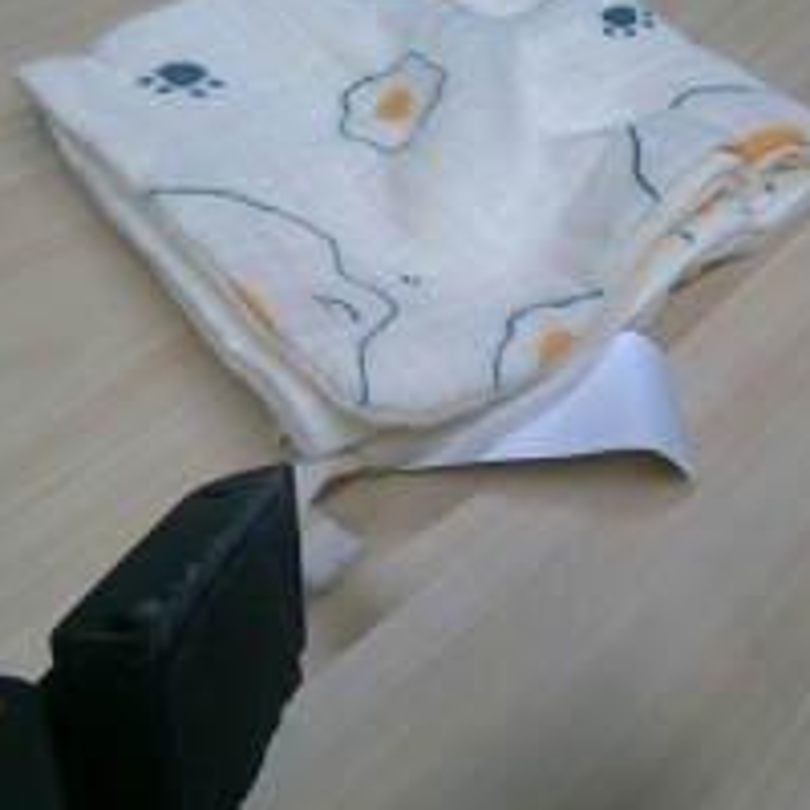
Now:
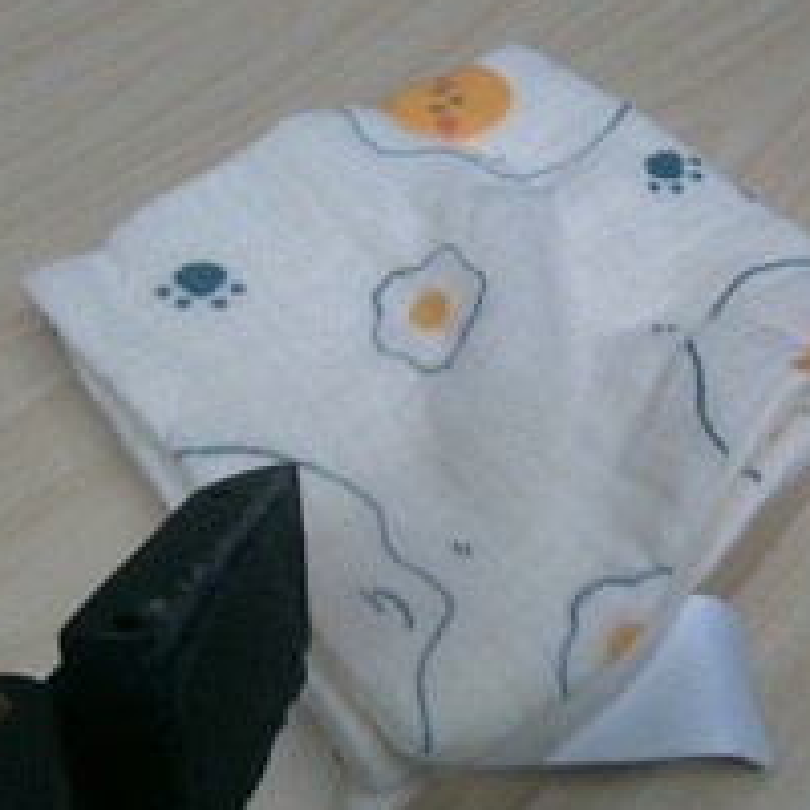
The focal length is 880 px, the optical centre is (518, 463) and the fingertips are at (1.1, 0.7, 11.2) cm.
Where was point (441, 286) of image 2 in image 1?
[406, 86]
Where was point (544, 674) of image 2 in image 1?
[479, 364]
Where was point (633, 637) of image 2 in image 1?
[564, 348]
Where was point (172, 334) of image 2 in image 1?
[151, 111]
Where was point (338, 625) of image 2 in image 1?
[287, 312]
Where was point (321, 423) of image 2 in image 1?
[287, 181]
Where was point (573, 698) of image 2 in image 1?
[507, 397]
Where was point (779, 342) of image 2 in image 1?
[713, 128]
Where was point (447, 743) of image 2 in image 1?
[383, 399]
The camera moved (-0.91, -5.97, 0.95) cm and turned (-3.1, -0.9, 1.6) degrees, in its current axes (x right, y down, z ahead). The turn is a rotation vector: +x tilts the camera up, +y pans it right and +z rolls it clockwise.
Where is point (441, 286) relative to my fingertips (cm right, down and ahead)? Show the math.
Same point in image 1: (406, 86)
Lens distortion: small
Without the rotation = (406, 86) rotated by (3.1, 0.9, -1.6) degrees = (406, 32)
Disparity in y = 32 - 286 = -254 px
Pixels from centre = 32 - 463 = -431 px
Depth = (focal length × move down - pixels from centre × move ahead) / disparity = (880 × (-5.97) - (-431) × 0.95) / (-254) = (-5253.6 - (-409.45)) / (-254) = -4844.15 / (-254) = 19.1 cm
Right of the camera = (x - centre x) × depth / focal length = (441 - 518) × 19.1 / 880 = -1.7 cm
Down from the camera = (y - centre y) × depth / focal length = (286 - 463) × 19.1 / 880 = -3.8 cm
Offset = (right, down, depth) - fingertips = (-1.7, -3.8, 19.1) - (1.1, 0.7, 11.2) = (-2.8, -4.5, 7.9) cm
Would the fingertips close on that exact spot? no
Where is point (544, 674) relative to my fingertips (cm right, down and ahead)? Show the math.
Same point in image 1: (479, 364)
Lens distortion: small
Without the rotation = (479, 364) rotated by (3.1, 0.9, -1.6) degrees = (489, 316)
Disparity in y = 316 - 674 = -358 px
Pixels from centre = 316 - 463 = -147 px
Depth = (focal length × move down - pixels from centre × move ahead) / disparity = (880 × (-5.97) - (-147) × 0.95) / (-358) = (-5253.6 - (-139.65)) / (-358) = -5113.95 / (-358) = 14.3 cm
Right of the camera = (x - centre x) × depth / focal length = (544 - 518) × 14.3 / 880 = 0.4 cm
Down from the camera = (y - centre y) × depth / focal length = (674 - 463) × 14.3 / 880 = 3.4 cm
Offset = (right, down, depth) - fingertips = (0.4, 3.4, 14.3) - (1.1, 0.7, 11.2) = (-0.7, 2.7, 3.1) cm
Would the fingertips close on that exact spot? no
